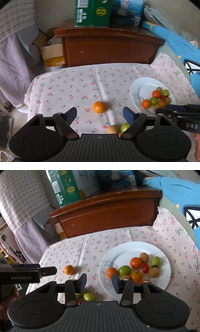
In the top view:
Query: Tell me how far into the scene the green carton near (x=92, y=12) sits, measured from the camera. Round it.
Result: 23 centimeters
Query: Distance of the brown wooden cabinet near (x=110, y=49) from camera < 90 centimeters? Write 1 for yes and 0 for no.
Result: 1
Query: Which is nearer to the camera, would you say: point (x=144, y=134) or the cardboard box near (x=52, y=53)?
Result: Point (x=144, y=134)
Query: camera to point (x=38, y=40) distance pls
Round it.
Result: 40 centimeters
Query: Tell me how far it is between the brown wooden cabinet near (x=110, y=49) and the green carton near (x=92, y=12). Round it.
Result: 17 centimeters
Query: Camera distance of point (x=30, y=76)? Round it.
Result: 39 centimeters
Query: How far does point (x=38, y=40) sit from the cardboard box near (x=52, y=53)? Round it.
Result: 14 centimeters
